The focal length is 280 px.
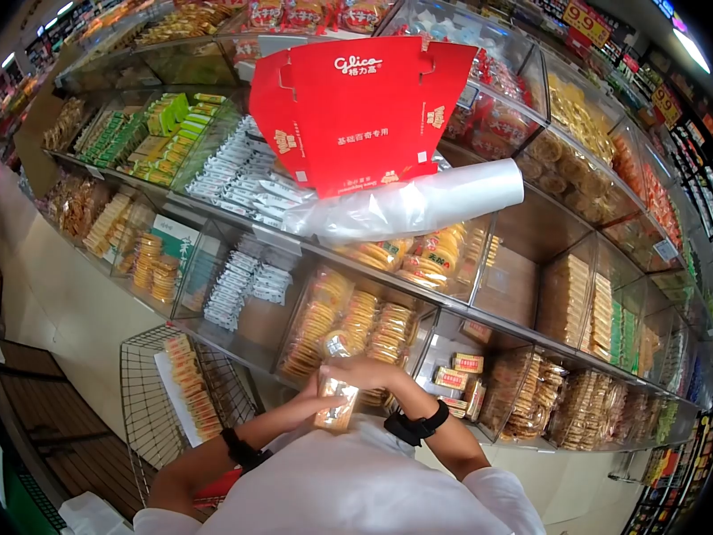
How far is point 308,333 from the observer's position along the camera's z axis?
24.97 inches

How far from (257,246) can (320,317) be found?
324 millimetres

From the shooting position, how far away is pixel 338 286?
614mm

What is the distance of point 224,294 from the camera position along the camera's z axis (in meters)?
0.734

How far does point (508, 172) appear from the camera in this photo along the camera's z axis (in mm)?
377

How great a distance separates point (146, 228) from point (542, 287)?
4.132ft

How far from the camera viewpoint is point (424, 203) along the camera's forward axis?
42.1 cm

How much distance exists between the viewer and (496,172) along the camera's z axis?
0.384 meters

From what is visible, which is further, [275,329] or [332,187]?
[275,329]

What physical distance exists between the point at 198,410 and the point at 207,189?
0.701 m

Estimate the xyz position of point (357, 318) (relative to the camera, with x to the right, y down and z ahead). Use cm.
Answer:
(0.4, 12.4, 66.0)

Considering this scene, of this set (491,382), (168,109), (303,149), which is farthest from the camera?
(491,382)

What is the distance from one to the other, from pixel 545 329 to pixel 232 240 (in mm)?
903

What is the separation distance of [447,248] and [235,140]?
518mm

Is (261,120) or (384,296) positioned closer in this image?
(261,120)

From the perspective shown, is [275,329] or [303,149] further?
[275,329]

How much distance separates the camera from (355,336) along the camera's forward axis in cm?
62.9

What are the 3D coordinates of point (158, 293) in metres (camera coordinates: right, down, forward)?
(-0.578, 0.073, 0.649)

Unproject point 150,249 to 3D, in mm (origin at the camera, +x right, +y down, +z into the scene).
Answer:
(-618, -57, 654)

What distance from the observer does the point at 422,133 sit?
38.1 centimetres

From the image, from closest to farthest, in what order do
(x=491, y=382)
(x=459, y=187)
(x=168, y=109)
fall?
(x=459, y=187), (x=168, y=109), (x=491, y=382)

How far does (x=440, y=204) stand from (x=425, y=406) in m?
0.309

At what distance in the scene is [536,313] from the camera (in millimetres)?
624
